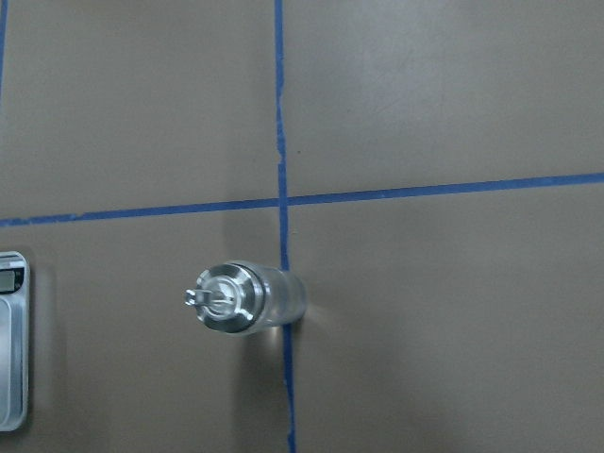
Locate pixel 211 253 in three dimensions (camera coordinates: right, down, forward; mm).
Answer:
(-106, 33, 508)

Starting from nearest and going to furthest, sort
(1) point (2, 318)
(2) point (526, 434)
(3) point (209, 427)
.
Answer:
(2) point (526, 434)
(3) point (209, 427)
(1) point (2, 318)

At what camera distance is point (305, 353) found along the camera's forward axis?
1.551 feet

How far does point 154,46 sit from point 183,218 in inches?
9.12

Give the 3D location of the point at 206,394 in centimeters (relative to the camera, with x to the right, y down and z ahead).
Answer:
(-10.8, 18.7, 48.4)

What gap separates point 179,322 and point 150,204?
147 millimetres

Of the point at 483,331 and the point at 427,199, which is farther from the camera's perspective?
the point at 427,199

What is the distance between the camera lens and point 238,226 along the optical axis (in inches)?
19.99

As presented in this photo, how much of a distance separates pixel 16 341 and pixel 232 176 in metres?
0.322

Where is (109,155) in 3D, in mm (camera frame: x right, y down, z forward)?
(-245, -88, 551)

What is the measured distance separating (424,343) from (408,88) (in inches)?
11.13

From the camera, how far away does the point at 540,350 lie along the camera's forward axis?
1.423 ft

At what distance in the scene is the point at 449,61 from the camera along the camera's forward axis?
19.38 inches

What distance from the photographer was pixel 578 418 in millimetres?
419

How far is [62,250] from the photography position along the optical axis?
0.542 metres

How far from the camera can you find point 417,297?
0.461 meters

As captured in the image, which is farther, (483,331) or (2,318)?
(2,318)

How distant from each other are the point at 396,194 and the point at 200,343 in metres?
0.277

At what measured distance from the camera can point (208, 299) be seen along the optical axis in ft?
1.055

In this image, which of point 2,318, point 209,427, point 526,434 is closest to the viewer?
point 526,434

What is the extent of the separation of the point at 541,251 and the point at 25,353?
0.594 metres

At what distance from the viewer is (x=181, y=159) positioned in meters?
0.533

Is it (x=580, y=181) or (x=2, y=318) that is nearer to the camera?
(x=580, y=181)
